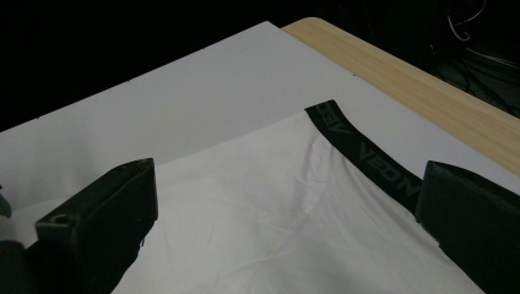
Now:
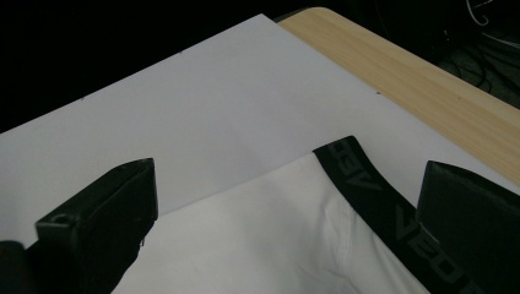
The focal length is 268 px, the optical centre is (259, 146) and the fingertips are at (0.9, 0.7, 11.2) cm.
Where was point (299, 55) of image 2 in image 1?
[297, 50]
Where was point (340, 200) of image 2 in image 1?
[323, 139]
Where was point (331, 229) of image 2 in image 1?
[316, 156]
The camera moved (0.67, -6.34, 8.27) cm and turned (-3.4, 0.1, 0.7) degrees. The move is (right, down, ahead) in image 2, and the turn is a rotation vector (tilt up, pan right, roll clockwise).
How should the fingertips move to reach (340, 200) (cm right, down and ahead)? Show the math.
Match in image 1: (323, 139)
Lens distortion: small
Corrected for the turn = (323, 139) rotated by (3.4, -0.1, -0.7) degrees = (323, 122)
Disparity in y = 122 - 200 = -78 px
Pixels from centre = 122 - 146 = -24 px
Depth = (focal length * move down - pixels from centre * move ahead) / disparity = (268 * (-6.34) - (-24) * 8.27) / (-78) = (-1699.12 - (-198.48)) / (-78) = -1500.64 / (-78) = 19.2 cm
Right of the camera = (x - centre x) * depth / focal length = (340 - 259) * 19.2 / 268 = 5.8 cm
Down from the camera = (y - centre y) * depth / focal length = (200 - 146) * 19.2 / 268 = 3.9 cm
From the fingertips = (right, down, depth) - fingertips = (5.8, 3.9, 19.2) - (0.9, 0.7, 11.2) = (4.9, 3.2, 8.0) cm
If I closed now, would that point be between the fingertips? no
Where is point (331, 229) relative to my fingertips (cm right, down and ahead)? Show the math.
Match in image 1: (316, 156)
Lens distortion: small
Corrected for the turn = (316, 156) rotated by (3.4, -0.1, -0.7) degrees = (316, 139)
Disparity in y = 139 - 229 = -90 px
Pixels from centre = 139 - 146 = -7 px
Depth = (focal length * move down - pixels from centre * move ahead) / disparity = (268 * (-6.34) - (-7) * 8.27) / (-90) = (-1699.12 - (-57.89)) / (-90) = -1641.23 / (-90) = 18.2 cm
Right of the camera = (x - centre x) * depth / focal length = (331 - 259) * 18.2 / 268 = 4.9 cm
Down from the camera = (y - centre y) * depth / focal length = (229 - 146) * 18.2 / 268 = 5.6 cm
From the fingertips = (right, down, depth) - fingertips = (4.9, 5.6, 18.2) - (0.9, 0.7, 11.2) = (4.0, 4.9, 7.0) cm
If I closed now, would that point be between the fingertips? no
